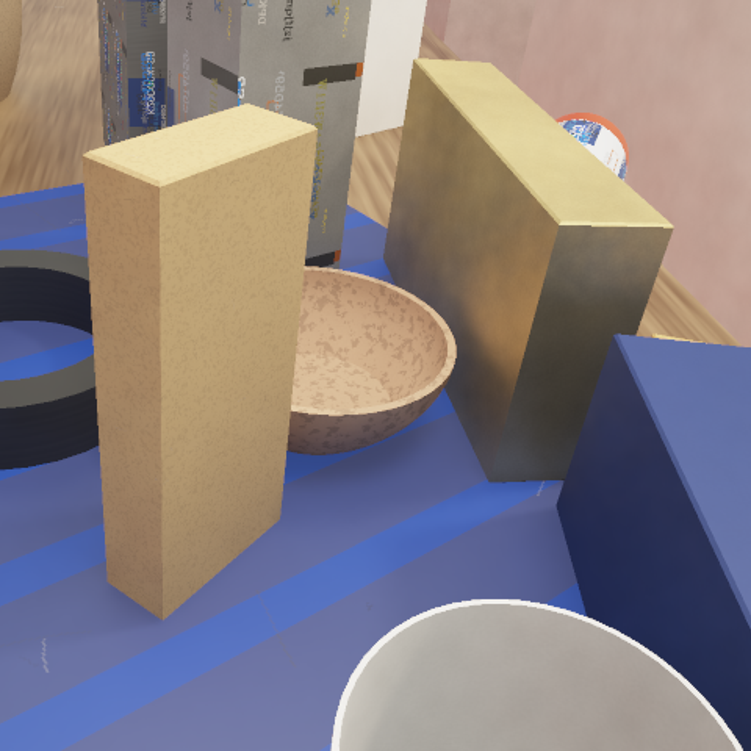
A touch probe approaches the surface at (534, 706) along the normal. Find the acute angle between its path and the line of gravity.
87°

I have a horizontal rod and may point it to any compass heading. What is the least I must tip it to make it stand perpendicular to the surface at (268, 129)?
90°

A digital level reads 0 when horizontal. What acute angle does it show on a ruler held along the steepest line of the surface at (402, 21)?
90°

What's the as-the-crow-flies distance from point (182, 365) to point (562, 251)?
4.5 inches

